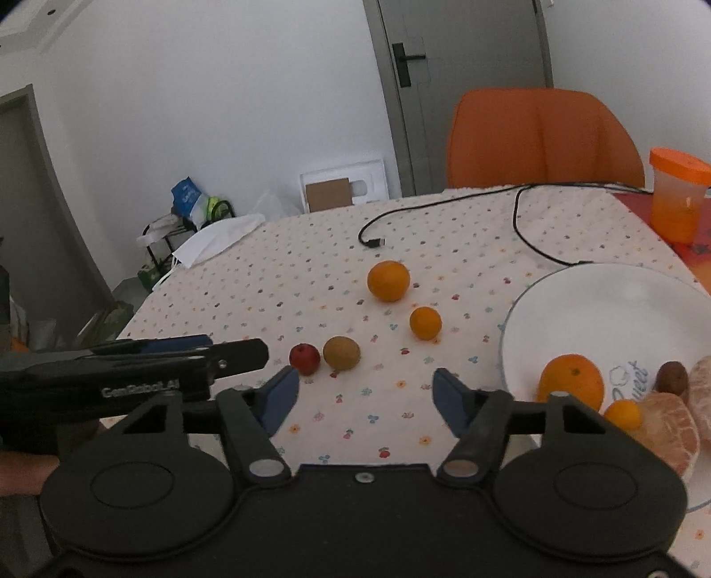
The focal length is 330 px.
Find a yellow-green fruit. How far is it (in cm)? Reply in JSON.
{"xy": [341, 352], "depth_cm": 23.8}
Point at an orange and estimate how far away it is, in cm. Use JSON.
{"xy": [573, 374], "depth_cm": 15.0}
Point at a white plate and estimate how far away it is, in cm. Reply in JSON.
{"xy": [633, 319], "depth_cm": 19.8}
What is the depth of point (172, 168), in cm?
171.6
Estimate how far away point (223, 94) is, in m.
1.450
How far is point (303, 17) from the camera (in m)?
1.191
